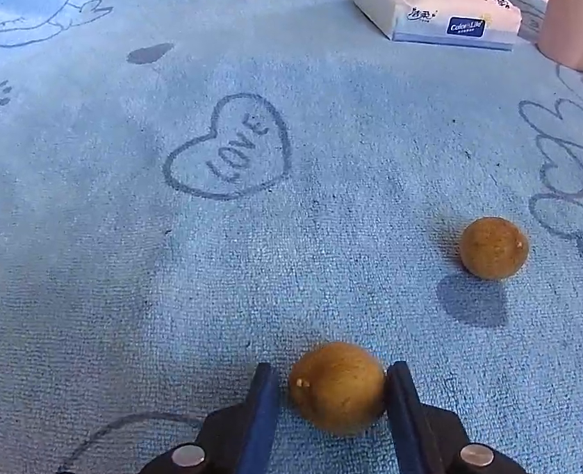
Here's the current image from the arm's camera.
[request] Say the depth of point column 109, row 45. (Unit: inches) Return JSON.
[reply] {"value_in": 10.8}
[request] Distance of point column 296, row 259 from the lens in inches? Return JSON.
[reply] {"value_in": 6.3}
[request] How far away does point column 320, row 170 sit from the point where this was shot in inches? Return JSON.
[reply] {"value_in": 7.6}
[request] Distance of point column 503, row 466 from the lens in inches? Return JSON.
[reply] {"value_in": 2.6}
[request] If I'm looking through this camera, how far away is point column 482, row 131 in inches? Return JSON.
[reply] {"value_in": 8.8}
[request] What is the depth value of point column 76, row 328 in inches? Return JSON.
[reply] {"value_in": 5.3}
